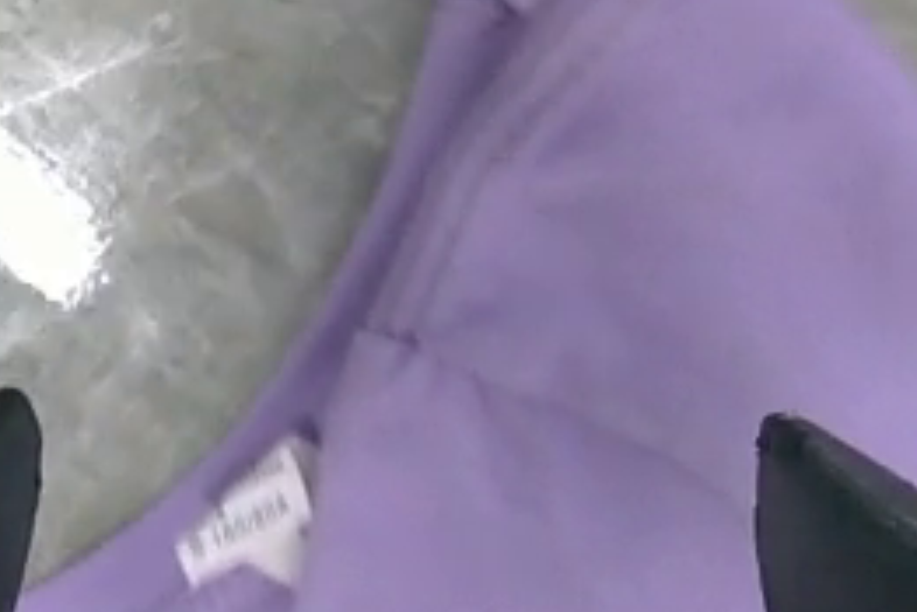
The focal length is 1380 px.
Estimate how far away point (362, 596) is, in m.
0.26
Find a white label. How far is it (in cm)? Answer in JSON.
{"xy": [250, 522], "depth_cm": 25.0}
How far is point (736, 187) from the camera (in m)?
0.24
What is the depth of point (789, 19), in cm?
23.3
